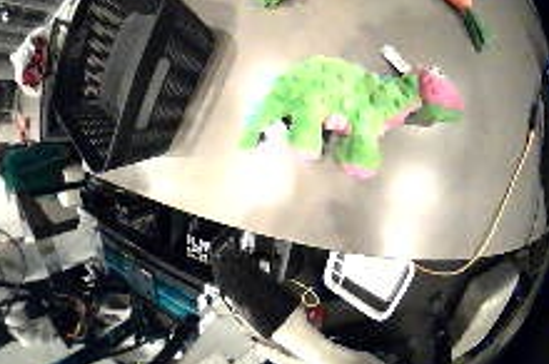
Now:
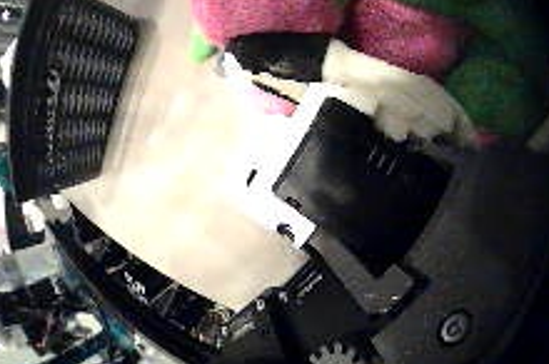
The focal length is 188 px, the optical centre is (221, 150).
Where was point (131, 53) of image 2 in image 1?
[208, 54]
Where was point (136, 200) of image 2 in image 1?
[210, 166]
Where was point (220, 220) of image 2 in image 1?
[287, 168]
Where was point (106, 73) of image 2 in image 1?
[192, 68]
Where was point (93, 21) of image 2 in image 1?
[193, 27]
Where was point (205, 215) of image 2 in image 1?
[276, 166]
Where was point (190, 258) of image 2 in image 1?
[260, 202]
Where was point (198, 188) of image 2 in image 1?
[271, 148]
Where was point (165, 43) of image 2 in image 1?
[242, 51]
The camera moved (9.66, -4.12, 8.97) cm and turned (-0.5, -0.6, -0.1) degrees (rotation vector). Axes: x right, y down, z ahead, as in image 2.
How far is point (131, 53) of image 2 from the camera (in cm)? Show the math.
Match in image 1: (208, 54)
Lens distortion: too large to triangulate
Estimated depth ~ 21.0 cm
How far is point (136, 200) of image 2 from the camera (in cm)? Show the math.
Match in image 1: (210, 166)
Lens distortion: too large to triangulate
Estimated depth ~ 22.9 cm
